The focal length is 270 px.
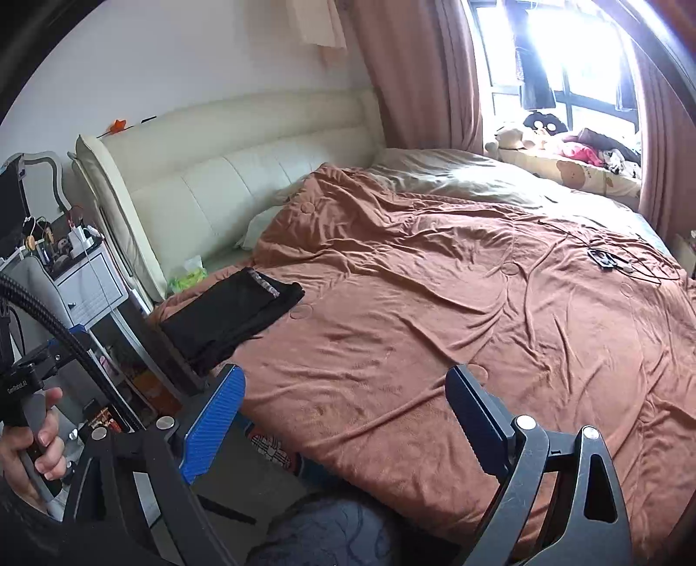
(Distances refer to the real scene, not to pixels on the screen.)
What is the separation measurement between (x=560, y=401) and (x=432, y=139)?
1.906 metres

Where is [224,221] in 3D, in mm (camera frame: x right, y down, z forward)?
(-556, -333, 1145)

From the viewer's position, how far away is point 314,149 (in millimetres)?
1556

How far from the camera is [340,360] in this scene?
46.8 cm

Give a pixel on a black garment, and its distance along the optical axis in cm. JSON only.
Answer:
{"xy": [231, 314], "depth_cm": 62.7}

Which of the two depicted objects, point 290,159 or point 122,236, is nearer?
point 122,236

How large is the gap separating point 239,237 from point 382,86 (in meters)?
1.538

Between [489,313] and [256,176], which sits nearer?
[489,313]

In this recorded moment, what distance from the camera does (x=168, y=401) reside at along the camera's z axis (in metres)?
0.931

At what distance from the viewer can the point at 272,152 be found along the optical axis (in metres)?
1.322

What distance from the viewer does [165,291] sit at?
91.0 cm

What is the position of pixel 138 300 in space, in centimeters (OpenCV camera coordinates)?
(-73.5, 1.9, 77.3)

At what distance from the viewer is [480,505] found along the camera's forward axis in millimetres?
217

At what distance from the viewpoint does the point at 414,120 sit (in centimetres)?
166.9

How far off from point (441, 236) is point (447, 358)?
478 millimetres

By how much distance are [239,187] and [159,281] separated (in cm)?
59.4

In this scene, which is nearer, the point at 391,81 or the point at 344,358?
the point at 344,358

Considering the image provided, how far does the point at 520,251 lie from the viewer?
2.079ft
